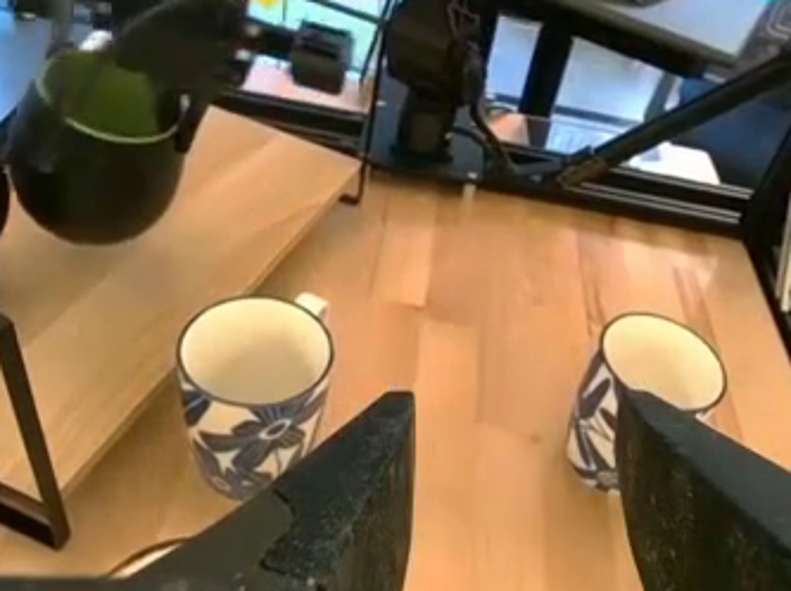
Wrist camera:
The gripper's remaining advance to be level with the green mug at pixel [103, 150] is 13.2 in.
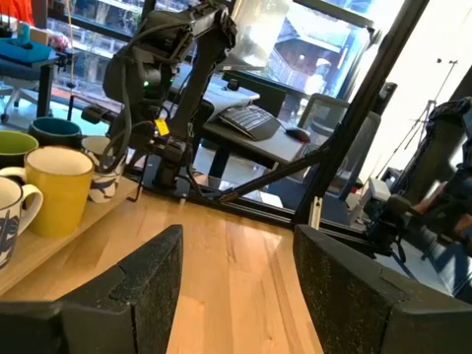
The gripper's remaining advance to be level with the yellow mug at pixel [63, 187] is 12.8 in.
